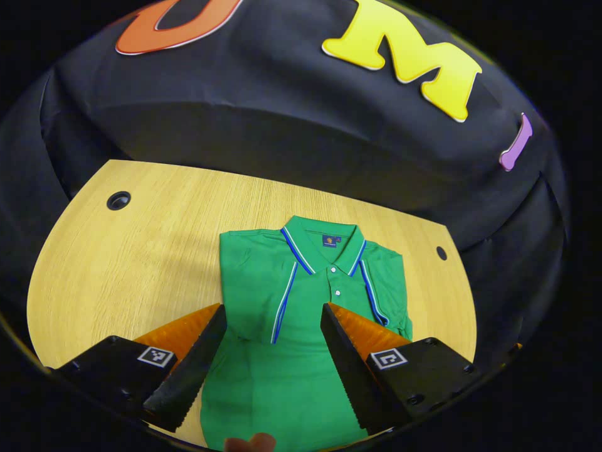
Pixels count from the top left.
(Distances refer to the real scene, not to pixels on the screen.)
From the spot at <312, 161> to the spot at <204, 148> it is 0.213 meters.
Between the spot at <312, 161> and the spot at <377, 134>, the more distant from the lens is the spot at <312, 161>.
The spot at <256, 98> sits 0.253 meters from the camera.
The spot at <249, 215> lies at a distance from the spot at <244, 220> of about 0.016 meters.
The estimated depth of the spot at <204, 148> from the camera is 0.325 meters.
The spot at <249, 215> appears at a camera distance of 0.341 meters.
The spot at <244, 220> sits 0.331 meters from the camera.
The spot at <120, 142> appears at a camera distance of 0.258 meters.
